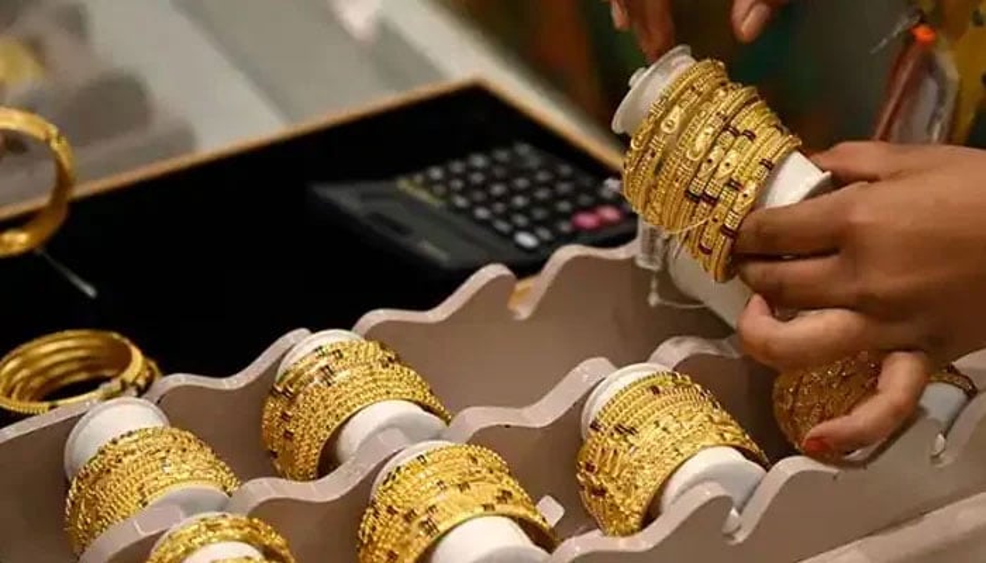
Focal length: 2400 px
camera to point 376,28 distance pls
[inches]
59.5 inches.
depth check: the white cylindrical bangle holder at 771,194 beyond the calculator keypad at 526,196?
No.
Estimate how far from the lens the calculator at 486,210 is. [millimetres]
1189 millimetres.
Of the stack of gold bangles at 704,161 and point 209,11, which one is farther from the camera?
Point 209,11.
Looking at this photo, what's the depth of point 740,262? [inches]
33.0 inches.
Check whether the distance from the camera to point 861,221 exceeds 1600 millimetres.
No.
